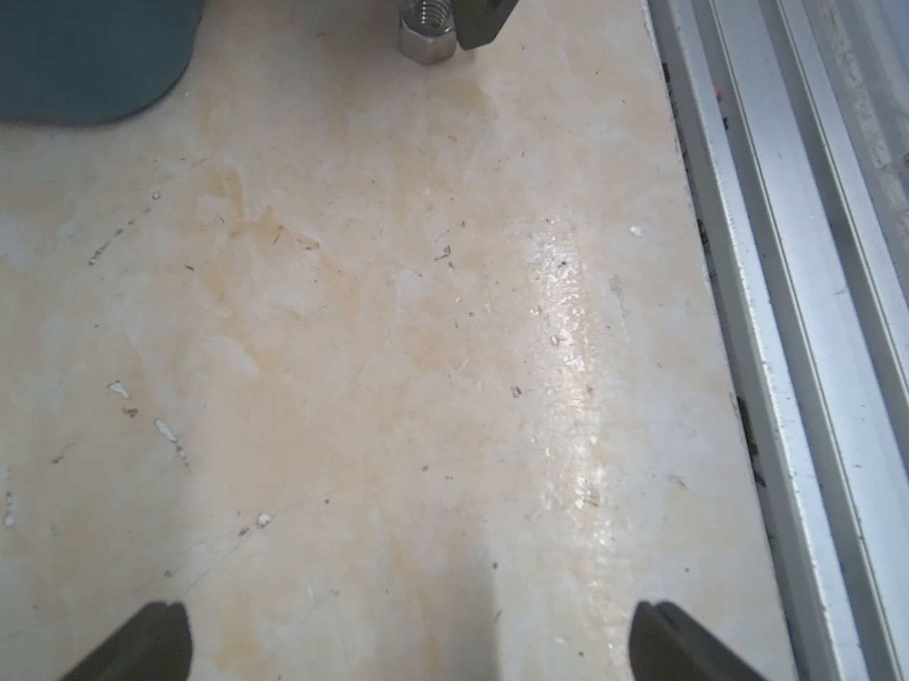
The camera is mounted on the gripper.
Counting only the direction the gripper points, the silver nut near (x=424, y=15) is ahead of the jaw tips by 0.163 m.
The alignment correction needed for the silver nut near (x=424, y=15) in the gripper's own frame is 0.012 m right and 0.110 m up.
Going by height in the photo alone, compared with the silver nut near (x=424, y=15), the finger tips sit lower.
